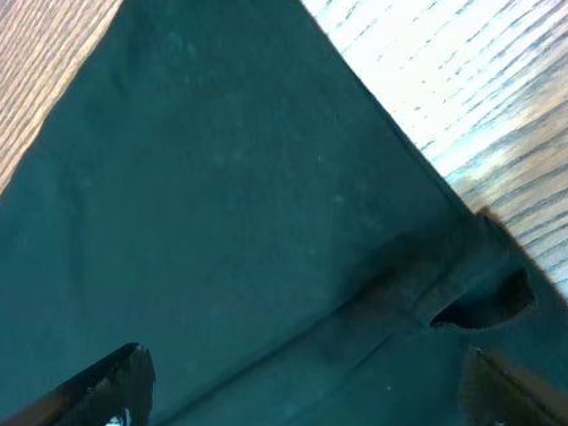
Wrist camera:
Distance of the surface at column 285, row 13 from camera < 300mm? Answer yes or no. yes
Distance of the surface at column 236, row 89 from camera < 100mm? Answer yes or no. no
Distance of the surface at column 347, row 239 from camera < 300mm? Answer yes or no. yes
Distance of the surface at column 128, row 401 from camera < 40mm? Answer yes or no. no
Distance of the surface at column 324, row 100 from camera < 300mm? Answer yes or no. yes
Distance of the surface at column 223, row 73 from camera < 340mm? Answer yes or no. yes
